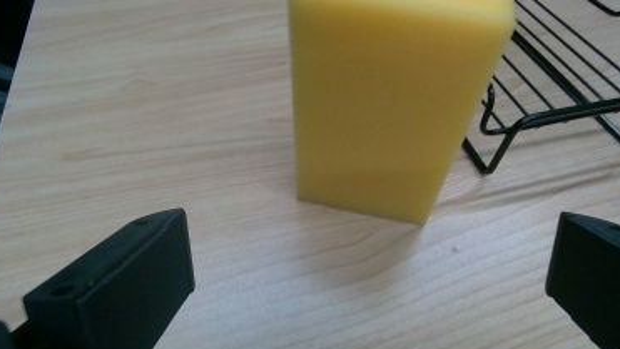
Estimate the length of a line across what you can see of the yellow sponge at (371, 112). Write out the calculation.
Actual size ≈ 6.8 cm
Edge pixels: (293, 112), (473, 112)
Size in pixels = 473 - 293 = 180 px
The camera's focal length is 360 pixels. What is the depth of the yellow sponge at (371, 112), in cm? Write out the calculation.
Depth = focal length · actual size / size in pixels = 360 · 6.8 / 180 = 13.6 cm
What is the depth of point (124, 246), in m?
0.071
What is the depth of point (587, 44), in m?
0.304
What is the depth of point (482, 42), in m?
0.109
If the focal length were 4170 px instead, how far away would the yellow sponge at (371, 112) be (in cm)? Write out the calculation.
Depth = focal length · actual size / size in pixels = 4170 · 6.8 / 180 = 157.5 cm
